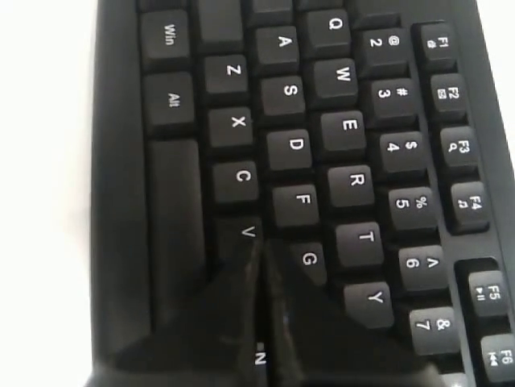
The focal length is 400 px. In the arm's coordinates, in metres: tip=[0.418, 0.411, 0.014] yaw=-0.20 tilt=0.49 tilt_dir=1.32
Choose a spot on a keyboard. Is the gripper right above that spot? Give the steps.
Keyboard: at (333, 128)
Spot straight below the gripper: (261, 287)
Gap right in the image: about 0.024 m
Gap up in the image: about 0.052 m
Image right, in the arm's axes = (cos(yaw), sin(yaw)) = (cos(-0.20), sin(-0.20)) = (0.980, -0.199)
Image up, in the arm's axes = (-sin(yaw), cos(yaw)) = (0.199, 0.980)
Move = gap right * image right + gap up * image up = 0.024 * (0.980, -0.199) + 0.052 * (0.199, 0.980) = (0.034, 0.046) m
Goal = tip + move = (0.418, 0.411) + (0.034, 0.046) = (0.452, 0.457) m
Length of the move = sqrt(0.034^2 + 0.046^2) = 0.057 m
Lined up (within 0.02 m)? 0.057 >= 0.02, so no
